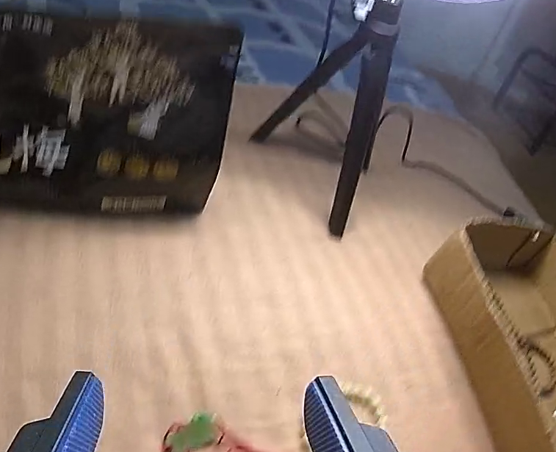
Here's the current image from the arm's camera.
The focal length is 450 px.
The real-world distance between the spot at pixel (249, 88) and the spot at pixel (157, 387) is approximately 38 centimetres.
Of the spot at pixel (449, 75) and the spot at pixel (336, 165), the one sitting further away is the spot at pixel (449, 75).
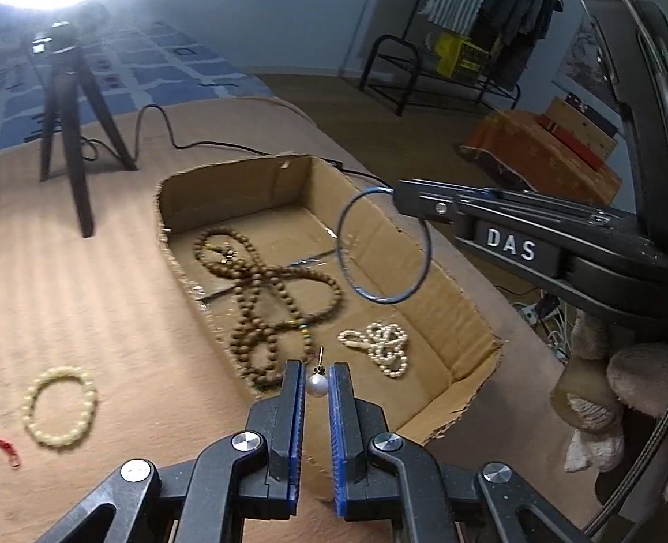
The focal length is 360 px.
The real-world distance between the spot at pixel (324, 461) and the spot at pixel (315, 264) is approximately 17 centimetres.
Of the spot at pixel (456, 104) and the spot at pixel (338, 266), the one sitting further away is the spot at pixel (456, 104).
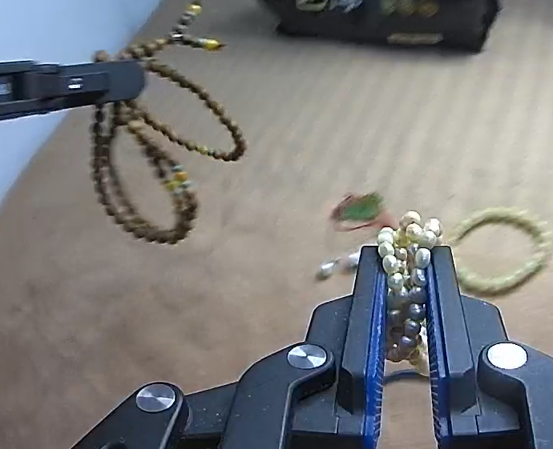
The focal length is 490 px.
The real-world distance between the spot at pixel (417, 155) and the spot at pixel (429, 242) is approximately 23 centimetres.
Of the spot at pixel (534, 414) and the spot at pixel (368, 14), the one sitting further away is the spot at pixel (368, 14).
